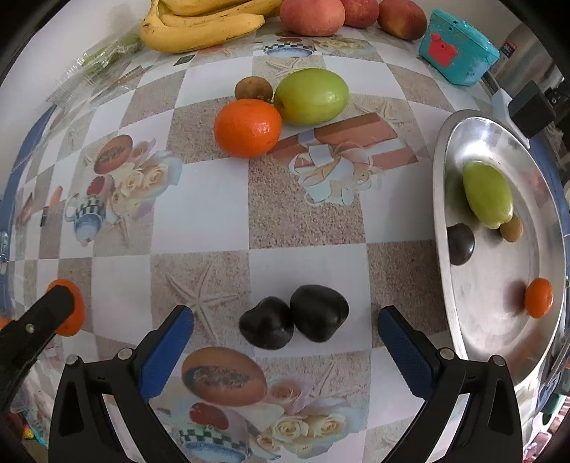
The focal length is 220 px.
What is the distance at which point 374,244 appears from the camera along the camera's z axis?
0.12 metres

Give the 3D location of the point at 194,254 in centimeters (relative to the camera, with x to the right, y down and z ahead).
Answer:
(-5.2, 0.5, 12.0)

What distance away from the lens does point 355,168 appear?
4.97 inches

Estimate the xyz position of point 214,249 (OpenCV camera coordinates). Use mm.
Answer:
(-40, 2, 120)

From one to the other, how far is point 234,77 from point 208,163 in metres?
0.09

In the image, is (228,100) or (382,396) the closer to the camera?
(382,396)

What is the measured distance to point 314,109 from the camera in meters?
0.11

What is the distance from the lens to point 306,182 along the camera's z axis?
0.12 meters

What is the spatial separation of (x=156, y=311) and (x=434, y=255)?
0.18m

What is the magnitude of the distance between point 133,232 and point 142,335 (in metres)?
0.07

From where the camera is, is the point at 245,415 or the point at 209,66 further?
the point at 209,66

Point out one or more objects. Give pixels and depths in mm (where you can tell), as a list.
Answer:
- small brown fruit (512, 229)
- small tangerine (539, 297)
- steel tray (499, 338)
- dark plum (460, 244): 99 mm
- green fruit (486, 194)
- brown kiwi-like fruit (254, 88): 116 mm

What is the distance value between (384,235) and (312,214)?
4.5 centimetres

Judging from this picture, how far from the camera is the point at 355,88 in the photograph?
0.14 meters

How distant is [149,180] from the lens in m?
0.13

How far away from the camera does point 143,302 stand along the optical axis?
115 mm

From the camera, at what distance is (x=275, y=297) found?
10.4 cm

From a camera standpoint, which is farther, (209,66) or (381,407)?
(209,66)
